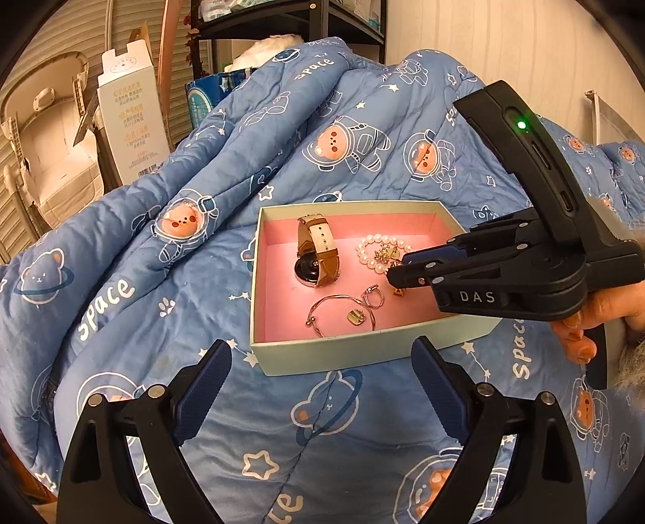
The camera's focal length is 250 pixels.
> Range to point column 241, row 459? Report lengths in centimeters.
Point column 241, row 459 sits about 11.5 centimeters away.
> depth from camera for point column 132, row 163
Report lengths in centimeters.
Maybe 33.2 centimeters.
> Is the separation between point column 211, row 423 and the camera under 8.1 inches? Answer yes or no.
Yes
